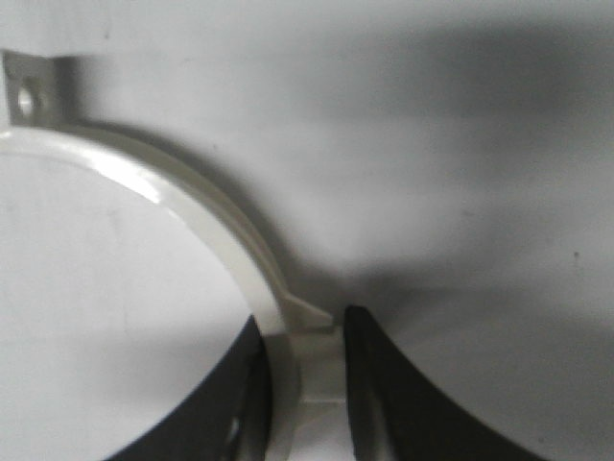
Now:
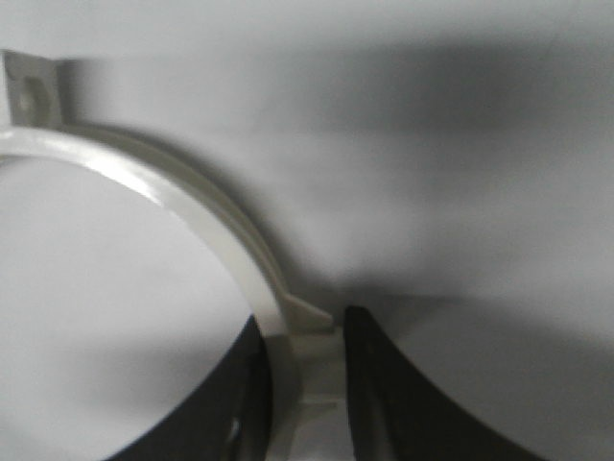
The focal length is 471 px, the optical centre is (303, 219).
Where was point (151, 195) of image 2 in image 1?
moved
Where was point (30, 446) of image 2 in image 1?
out of view
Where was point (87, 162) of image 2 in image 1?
moved
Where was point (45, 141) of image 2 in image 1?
moved
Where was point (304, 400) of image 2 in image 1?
moved
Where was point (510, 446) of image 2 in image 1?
on the gripper
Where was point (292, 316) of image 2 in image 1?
on the gripper
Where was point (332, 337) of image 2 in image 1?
on the gripper
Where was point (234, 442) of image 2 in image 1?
on the gripper
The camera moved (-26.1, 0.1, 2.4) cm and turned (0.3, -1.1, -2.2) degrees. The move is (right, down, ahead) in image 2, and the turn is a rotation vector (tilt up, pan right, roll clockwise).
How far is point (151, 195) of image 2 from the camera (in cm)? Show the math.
In image 1: it moved, so can't triangulate
Estimated depth ≈ 9.7 cm
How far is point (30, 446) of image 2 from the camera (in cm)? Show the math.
In image 1: out of view, so can't triangulate
Estimated depth ≈ 13.7 cm
